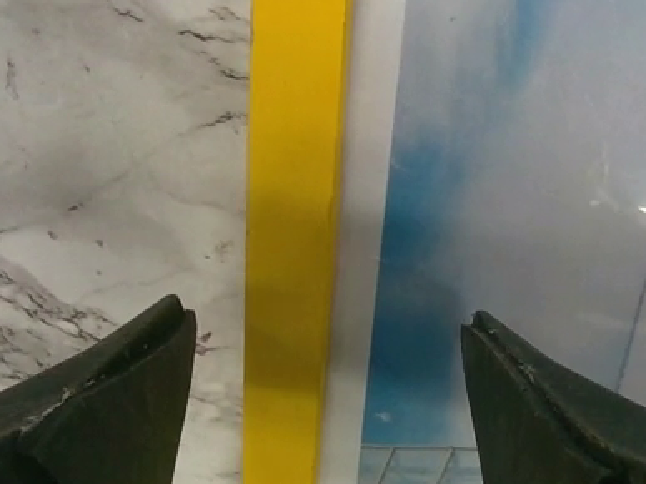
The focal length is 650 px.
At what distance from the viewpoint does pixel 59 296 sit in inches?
7.76

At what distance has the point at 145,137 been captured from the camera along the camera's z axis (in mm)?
172

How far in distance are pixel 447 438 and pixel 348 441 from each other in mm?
27

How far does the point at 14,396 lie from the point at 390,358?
0.311 feet

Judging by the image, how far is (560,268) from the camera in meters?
0.152

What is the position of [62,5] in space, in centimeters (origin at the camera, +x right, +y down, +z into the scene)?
(-6.5, -5.9, 16.4)

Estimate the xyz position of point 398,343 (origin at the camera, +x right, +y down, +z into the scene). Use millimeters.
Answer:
(19, 26, 165)

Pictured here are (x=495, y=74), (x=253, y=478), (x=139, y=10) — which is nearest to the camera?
(x=495, y=74)

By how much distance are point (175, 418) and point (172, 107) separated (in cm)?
7.6

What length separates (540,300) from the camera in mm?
155

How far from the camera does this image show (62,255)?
191mm

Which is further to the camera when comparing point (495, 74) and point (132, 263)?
point (132, 263)

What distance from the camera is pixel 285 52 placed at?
0.136 meters

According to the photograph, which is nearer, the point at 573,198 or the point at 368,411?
the point at 573,198

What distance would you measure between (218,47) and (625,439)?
125 millimetres

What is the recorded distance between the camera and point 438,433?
173mm

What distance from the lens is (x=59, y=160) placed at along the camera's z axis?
0.180 m

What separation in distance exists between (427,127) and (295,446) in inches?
3.55

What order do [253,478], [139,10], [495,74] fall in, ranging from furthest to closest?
[253,478] > [139,10] > [495,74]

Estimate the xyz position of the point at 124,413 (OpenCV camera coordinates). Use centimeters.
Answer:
(-3.4, 2.9, 11.2)

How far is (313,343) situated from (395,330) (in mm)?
21

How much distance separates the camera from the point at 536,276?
0.153 m

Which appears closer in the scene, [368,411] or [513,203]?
[513,203]
